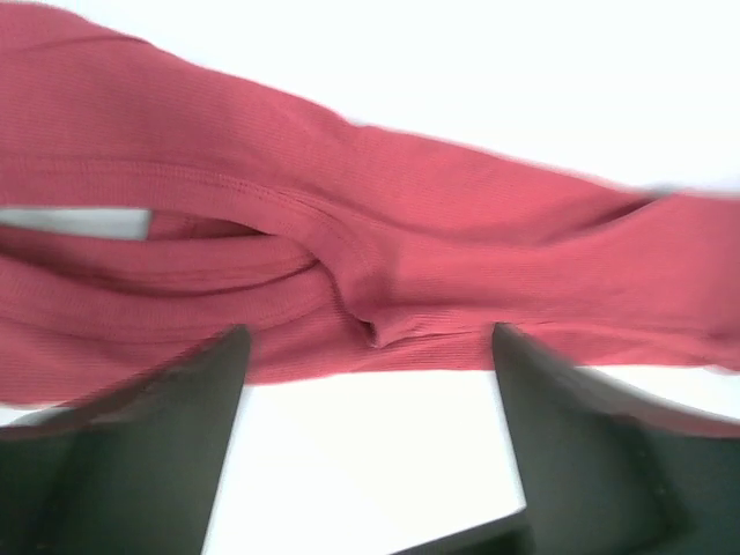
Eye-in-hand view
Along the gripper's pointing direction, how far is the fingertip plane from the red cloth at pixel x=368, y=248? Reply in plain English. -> Depth-wise, along the approach, the red cloth lies in front of the fingers by 72mm.
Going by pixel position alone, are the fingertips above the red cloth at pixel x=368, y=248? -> No.
